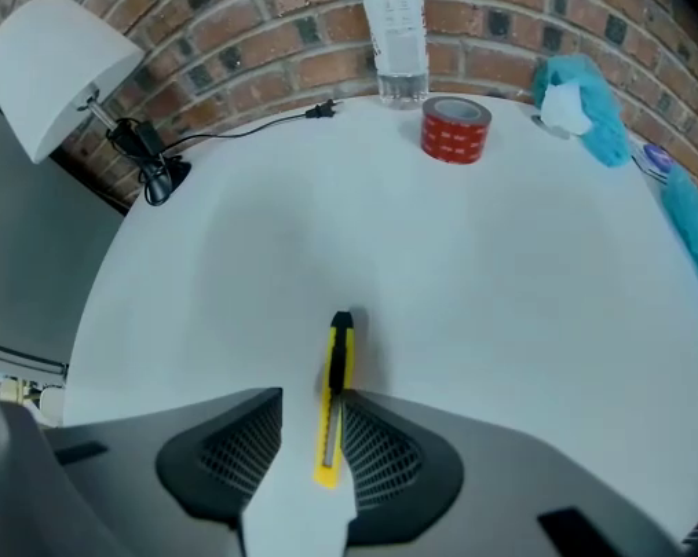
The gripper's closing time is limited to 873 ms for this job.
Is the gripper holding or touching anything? The gripper's jaws are on either side of a utility knife, and the right one seems to be touching it.
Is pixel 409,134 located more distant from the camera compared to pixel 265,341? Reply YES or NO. YES
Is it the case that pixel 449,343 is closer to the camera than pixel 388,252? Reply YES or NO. YES
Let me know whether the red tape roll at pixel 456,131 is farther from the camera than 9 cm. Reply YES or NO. YES
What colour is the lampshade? White
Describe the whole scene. A gripper reaches over a white table towards a yellow and black utility knife. Further back are a lamp with a cord and plug, a roll of red tape, a clear bottle and some crumpled blue material. A brick wall runs behind the table.
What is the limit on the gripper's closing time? 873 ms
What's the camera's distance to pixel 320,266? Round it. 16 cm
